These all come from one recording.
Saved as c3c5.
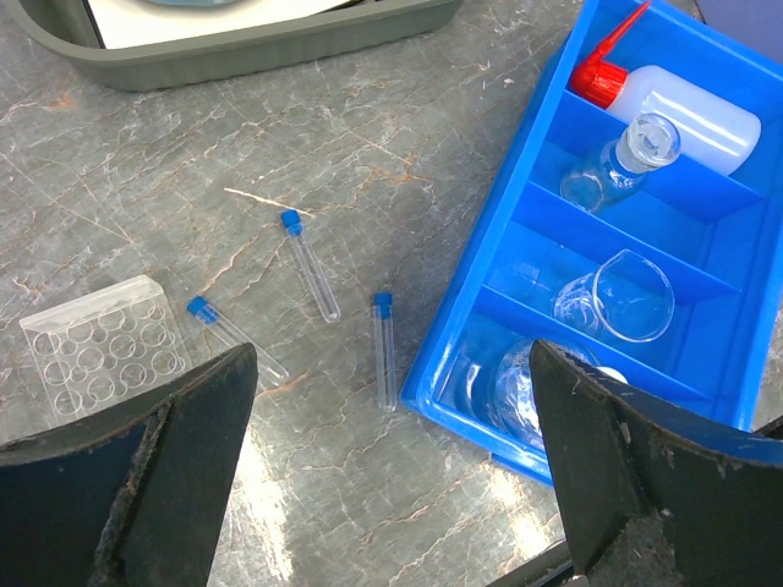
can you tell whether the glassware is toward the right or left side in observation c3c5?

right

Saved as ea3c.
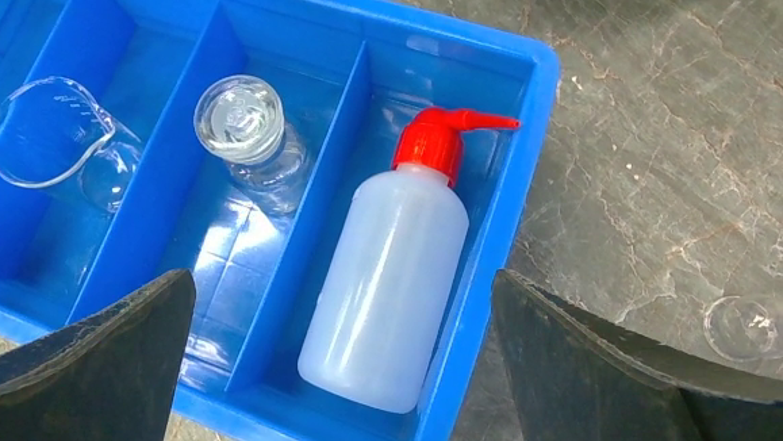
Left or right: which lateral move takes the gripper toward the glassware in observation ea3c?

left

